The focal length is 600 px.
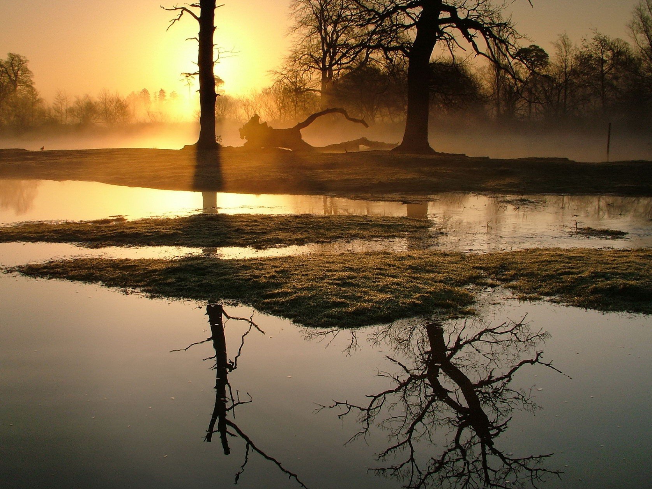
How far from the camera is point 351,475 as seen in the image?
9.11ft

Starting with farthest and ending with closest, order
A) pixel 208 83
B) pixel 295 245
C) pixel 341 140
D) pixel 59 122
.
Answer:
pixel 59 122 → pixel 341 140 → pixel 208 83 → pixel 295 245

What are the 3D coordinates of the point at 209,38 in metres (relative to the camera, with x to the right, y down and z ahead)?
(-4.77, -8.46, 24.61)

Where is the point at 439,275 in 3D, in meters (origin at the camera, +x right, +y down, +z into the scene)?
(1.15, 0.31, 6.08)

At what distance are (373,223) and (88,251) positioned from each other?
4.31m

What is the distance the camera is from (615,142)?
3977 centimetres

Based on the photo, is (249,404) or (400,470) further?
(249,404)

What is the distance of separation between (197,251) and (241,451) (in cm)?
486

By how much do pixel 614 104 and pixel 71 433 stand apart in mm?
49984

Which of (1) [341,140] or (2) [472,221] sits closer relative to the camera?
(2) [472,221]

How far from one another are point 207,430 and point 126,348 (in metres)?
1.44

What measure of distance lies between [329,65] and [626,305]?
824 inches

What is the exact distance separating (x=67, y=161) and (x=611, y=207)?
19.5 meters

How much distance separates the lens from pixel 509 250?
742cm

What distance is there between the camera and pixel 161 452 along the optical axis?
294 cm

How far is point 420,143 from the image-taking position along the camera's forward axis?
75.4 feet

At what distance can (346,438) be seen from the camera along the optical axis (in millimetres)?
3098

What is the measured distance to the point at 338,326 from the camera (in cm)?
474

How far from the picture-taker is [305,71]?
29.0m

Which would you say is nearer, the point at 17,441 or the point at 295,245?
the point at 17,441

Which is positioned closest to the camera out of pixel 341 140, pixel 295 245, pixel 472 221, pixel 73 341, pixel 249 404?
pixel 249 404

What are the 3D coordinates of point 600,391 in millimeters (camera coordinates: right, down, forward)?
(1630, 876, 3569)

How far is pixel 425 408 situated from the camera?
3412 millimetres
